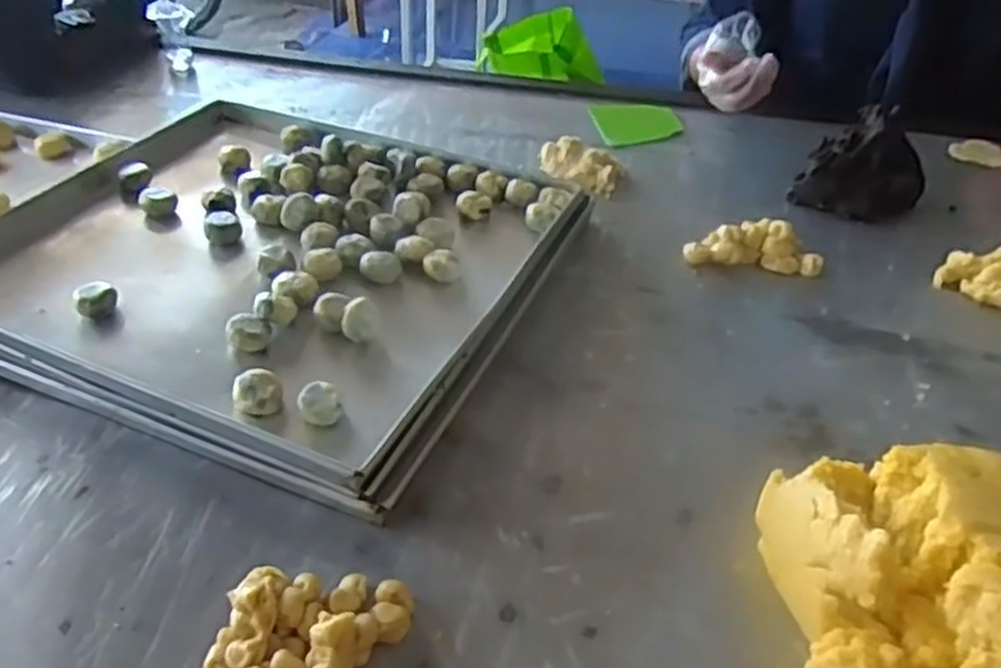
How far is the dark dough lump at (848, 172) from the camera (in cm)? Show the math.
Endpoints: (790, 187), (925, 187)
Actual size ≈ 14.9 cm
Size in the image = 925 − 790 = 135 px
Focal length ≈ 820 px
Depth = focal length × actual size ÷ size in the image = 820 × 14.9 ÷ 135 = 90.5 cm
